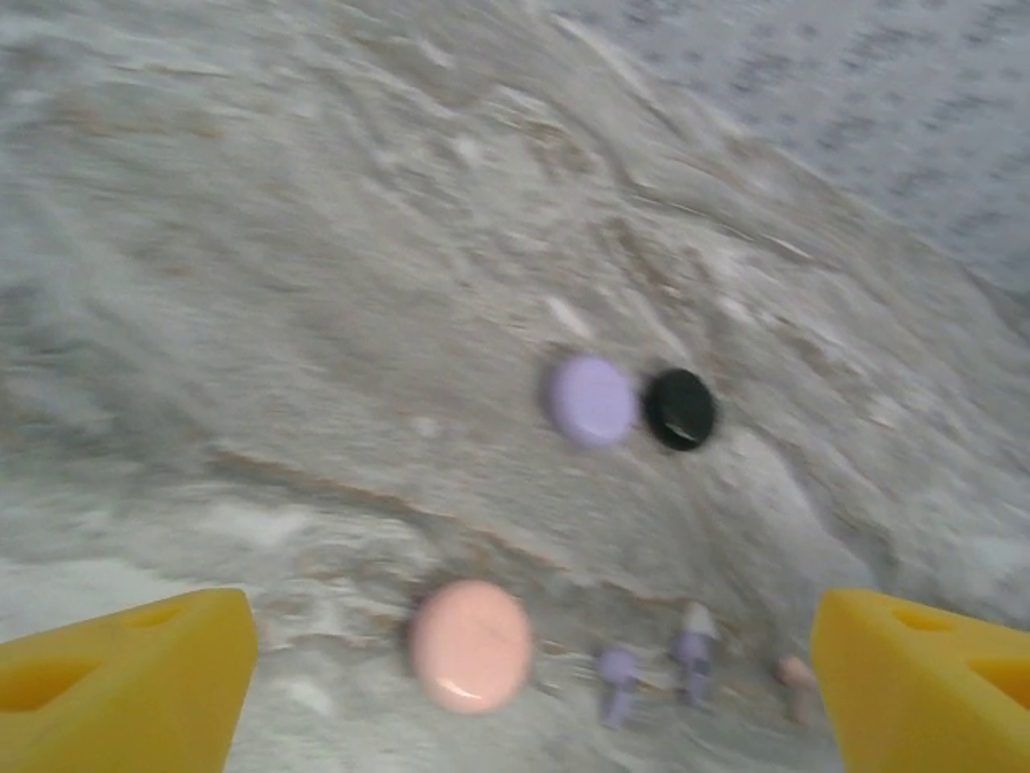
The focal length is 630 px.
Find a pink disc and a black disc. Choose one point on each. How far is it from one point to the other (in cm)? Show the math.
Pink disc: at (470, 644), depth: about 24.3 cm
Black disc: at (679, 408), depth: about 35.2 cm
Offset in the image plane: about 13.9 cm
Depth offset = 35.2 - 24.3 = 10.9 cm
Straight-line distance = sqrt(offset in the image plane^2 + depth offset^2) = sqrt(13.9^2 + 10.9^2) = 17.7 cm
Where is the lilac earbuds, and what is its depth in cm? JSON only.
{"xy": [617, 680], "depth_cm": 28.8}
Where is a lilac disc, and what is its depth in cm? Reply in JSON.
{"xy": [589, 400], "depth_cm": 32.0}
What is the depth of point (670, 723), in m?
0.300
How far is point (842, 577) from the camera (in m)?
0.406
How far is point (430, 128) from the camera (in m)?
0.353
